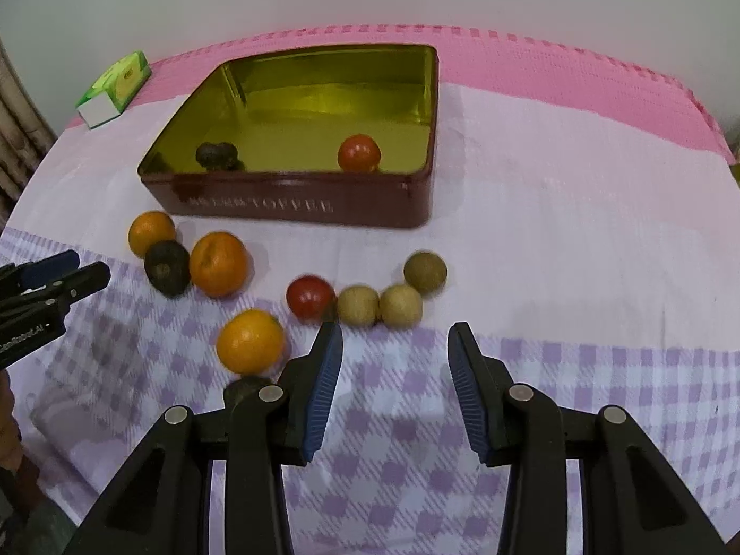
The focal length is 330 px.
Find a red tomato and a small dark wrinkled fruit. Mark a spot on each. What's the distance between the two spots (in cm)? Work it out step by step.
Red tomato: pixel (359, 154), depth ~ 22.1 cm
Small dark wrinkled fruit: pixel (167, 259), depth ~ 18.7 cm
Offset in the image plane ~ 15.1 cm
Depth offset = 22.1 - 18.7 = 3.4 cm
Distance = sqrt(offset in the image plane**2 + depth offset**2) = sqrt(15.1**2 + 3.4**2) = 15.5 cm
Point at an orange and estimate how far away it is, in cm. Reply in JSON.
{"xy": [250, 343], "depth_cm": 15.2}
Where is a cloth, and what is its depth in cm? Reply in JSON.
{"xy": [597, 240], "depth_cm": 20.4}
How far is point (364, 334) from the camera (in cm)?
18.0
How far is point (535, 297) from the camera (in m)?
0.187
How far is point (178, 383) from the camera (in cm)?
16.7
